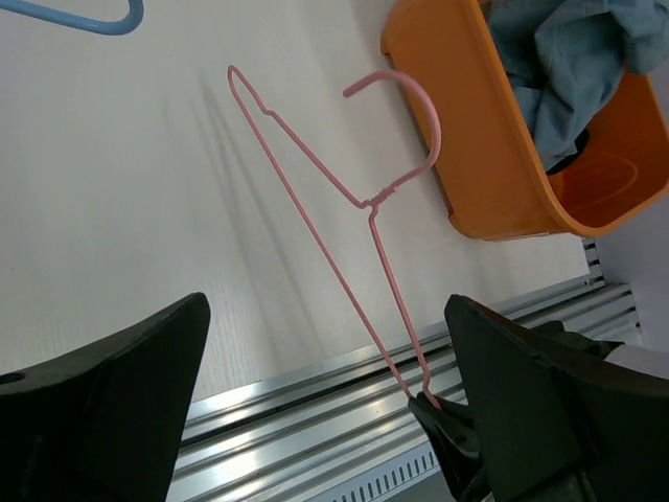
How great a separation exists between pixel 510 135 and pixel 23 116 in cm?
46.0

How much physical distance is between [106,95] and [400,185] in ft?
1.13

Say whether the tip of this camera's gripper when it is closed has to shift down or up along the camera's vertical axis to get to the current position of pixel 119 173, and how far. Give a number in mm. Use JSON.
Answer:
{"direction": "up", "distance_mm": 97}

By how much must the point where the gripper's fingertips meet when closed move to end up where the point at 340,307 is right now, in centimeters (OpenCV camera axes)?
(0.7, 4.1, 32.0)

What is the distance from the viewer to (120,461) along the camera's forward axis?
0.288 ft

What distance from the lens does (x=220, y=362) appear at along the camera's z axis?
402 mm

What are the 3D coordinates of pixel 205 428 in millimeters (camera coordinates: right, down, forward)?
(-126, 167, 391)

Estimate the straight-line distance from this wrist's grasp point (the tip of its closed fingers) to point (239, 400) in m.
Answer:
0.30

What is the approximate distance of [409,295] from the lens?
51.4cm

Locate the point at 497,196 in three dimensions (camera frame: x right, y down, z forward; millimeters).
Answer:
(184, -67, 463)

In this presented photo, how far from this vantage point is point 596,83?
47.5 centimetres

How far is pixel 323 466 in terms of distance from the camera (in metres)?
0.43

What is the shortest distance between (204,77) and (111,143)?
0.12 metres

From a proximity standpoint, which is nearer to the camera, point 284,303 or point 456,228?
point 284,303

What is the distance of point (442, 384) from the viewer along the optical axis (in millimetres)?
516

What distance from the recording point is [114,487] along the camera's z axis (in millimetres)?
86

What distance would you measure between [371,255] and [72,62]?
0.36m

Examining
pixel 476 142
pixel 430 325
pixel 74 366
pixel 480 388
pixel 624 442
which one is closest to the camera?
pixel 624 442

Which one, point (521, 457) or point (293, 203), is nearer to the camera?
point (521, 457)

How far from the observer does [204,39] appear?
441mm

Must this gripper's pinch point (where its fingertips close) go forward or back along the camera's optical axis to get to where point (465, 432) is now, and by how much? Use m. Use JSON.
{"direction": "forward", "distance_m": 0.124}

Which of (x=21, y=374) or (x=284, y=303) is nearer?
(x=21, y=374)

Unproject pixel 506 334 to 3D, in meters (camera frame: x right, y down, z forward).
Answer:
(0.044, 0.020, 0.105)

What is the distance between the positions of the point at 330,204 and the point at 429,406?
25.5 cm

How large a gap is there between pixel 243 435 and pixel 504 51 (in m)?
0.54

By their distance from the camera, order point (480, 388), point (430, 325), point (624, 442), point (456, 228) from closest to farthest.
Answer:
point (624, 442)
point (480, 388)
point (430, 325)
point (456, 228)

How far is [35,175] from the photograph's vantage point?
35.5cm
